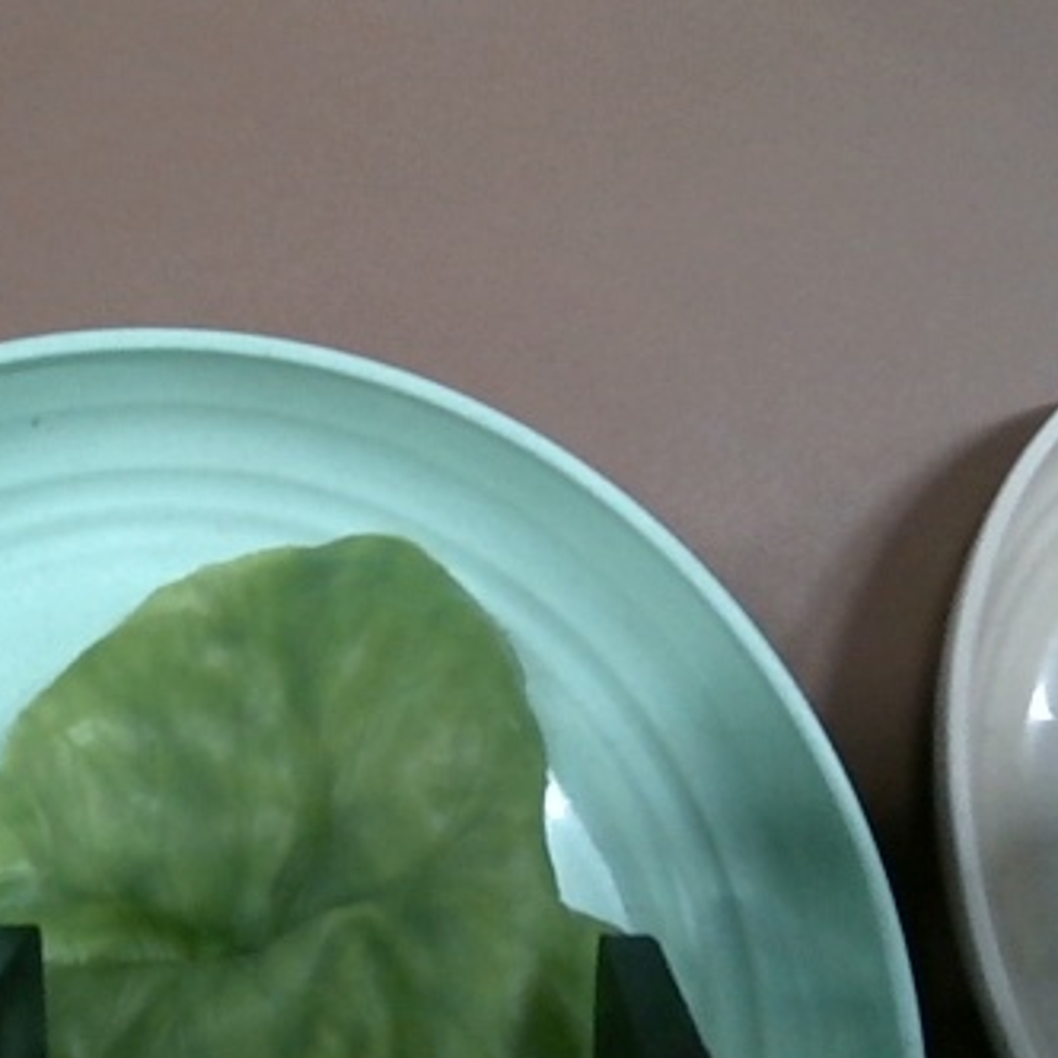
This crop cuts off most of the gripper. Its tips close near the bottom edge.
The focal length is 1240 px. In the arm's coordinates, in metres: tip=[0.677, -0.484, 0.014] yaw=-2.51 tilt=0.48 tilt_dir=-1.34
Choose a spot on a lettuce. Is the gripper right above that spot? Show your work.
Lettuce: pixel (291, 884)
Spot straight below the gripper: (318, 1016)
Error right in the picture ≈ -0.005 m
Error up in the picture ≈ 0.016 m
Picture right, in the arm's axes = (cos(yaw), sin(yaw)) = (cos(-2.51), sin(-2.51)) = (-0.807, -0.590)
Picture up, in the arm's axes = (-sin(yaw), cos(yaw)) = (0.590, -0.807)
Move = error right × picture right + error up × picture up = -0.005 × (-0.807, -0.590) + 0.016 × (0.590, -0.807) = (0.013, -0.010) m
Goal = tip + move = (0.677, -0.484) + (0.013, -0.010) = (0.690, -0.494) m
Distance to move = √(0.013² + (-0.010)²) = 0.016 m
Lined up (within 0.02 m)? 0.016 < 0.02, so yes
